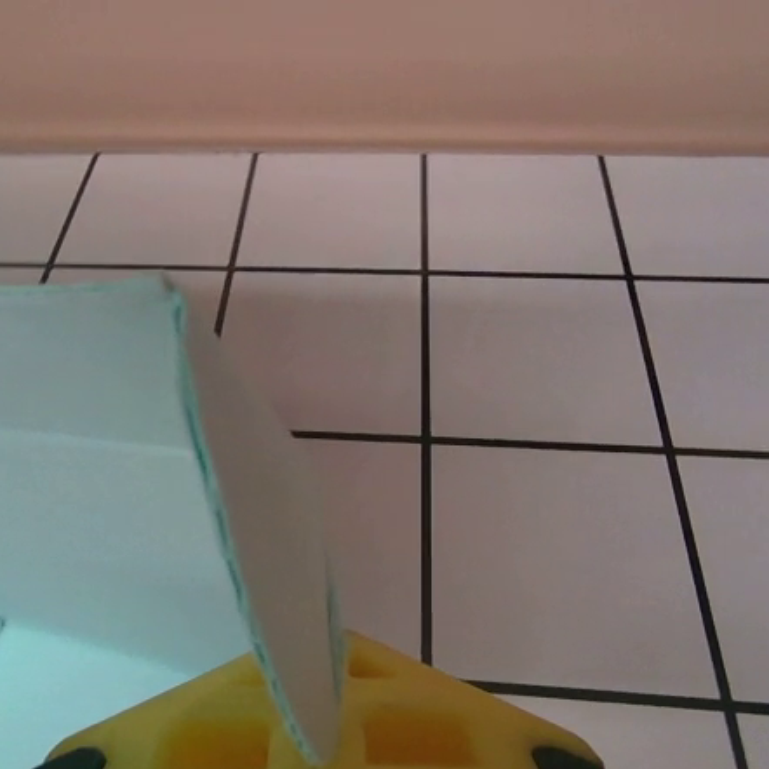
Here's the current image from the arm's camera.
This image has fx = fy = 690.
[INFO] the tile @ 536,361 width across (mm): 94
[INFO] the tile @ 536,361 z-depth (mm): 312
